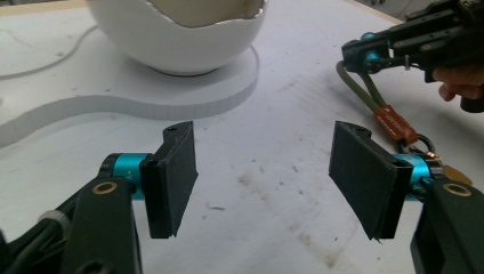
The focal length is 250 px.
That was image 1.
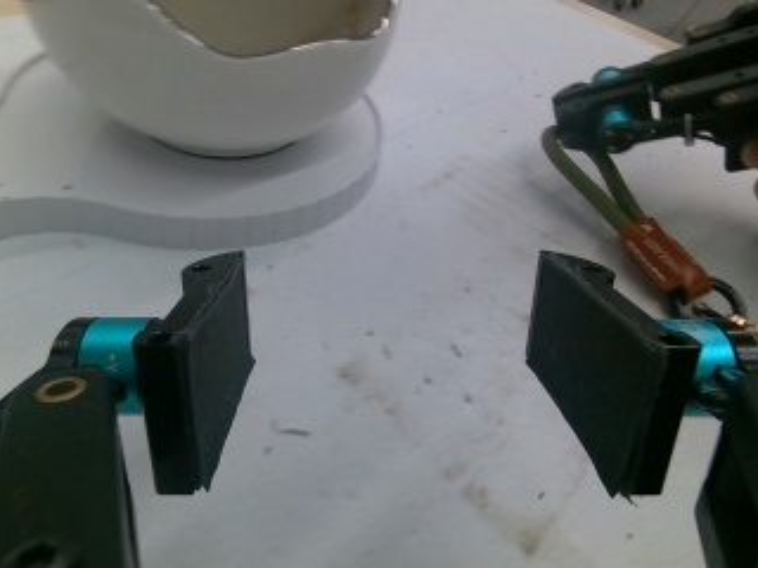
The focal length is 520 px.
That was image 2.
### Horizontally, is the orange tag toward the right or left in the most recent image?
right

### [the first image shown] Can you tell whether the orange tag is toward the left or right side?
right

